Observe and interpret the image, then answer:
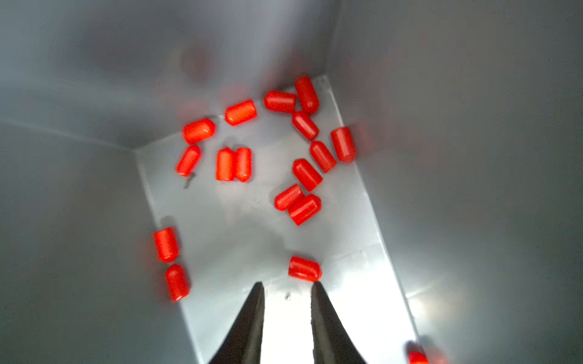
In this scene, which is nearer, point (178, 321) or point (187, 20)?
point (187, 20)

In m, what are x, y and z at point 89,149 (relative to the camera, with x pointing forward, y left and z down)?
(0.105, 0.102, -0.015)

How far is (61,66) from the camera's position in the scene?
6.6 centimetres

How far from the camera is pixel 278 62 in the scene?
104 millimetres

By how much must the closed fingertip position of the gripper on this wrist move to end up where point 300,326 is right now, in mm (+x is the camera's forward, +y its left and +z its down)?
(31, -7, 34)

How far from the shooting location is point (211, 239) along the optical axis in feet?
0.43

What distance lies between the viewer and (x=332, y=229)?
0.13 meters

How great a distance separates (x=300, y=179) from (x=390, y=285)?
0.267 feet

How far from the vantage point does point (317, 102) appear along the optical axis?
124 mm

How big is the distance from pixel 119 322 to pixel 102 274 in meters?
0.02

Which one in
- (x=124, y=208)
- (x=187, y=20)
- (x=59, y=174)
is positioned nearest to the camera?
(x=187, y=20)

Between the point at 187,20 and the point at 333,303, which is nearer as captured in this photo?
the point at 187,20

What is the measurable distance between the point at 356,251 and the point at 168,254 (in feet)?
0.38

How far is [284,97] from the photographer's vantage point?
0.12 meters

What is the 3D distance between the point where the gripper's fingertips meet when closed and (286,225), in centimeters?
4.1

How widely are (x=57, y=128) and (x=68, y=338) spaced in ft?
0.26

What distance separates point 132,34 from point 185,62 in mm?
20

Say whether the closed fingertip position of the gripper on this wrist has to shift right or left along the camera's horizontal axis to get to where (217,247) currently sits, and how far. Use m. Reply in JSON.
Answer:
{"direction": "left", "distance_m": 0.045}

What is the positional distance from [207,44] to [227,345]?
0.10 metres

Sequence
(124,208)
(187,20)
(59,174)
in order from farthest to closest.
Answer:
(124,208), (59,174), (187,20)

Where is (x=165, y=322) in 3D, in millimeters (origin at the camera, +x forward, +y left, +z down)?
(116, 70, 75)

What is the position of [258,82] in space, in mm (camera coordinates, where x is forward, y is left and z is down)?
(113, 16, -50)

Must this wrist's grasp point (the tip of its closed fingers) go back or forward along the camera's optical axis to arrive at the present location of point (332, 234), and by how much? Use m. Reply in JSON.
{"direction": "forward", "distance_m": 0.032}

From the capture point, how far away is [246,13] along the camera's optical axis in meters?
0.07

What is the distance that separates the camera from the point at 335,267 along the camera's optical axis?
0.415 ft

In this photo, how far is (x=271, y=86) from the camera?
0.12m
